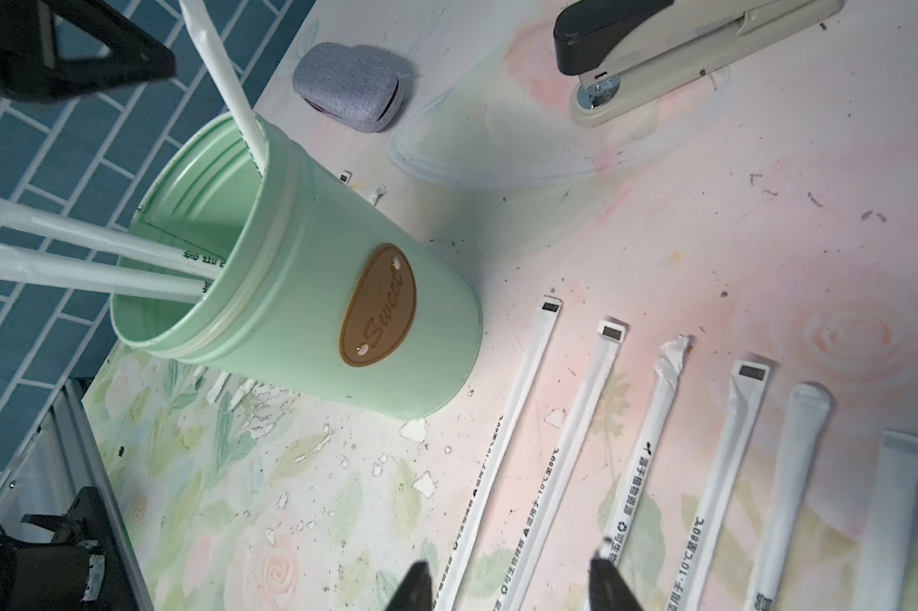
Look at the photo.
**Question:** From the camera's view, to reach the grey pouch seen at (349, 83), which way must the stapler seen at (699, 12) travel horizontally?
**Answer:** Left.

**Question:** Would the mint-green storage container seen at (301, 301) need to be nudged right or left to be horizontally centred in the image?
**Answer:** Right.

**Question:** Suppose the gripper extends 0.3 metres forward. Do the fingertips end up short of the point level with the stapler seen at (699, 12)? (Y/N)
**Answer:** N.

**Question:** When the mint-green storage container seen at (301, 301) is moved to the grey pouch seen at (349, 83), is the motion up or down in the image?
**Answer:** Up.

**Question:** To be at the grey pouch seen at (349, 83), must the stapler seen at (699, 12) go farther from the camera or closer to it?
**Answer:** Farther.

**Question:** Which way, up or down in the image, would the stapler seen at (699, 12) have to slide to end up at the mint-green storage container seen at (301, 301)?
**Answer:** Down.

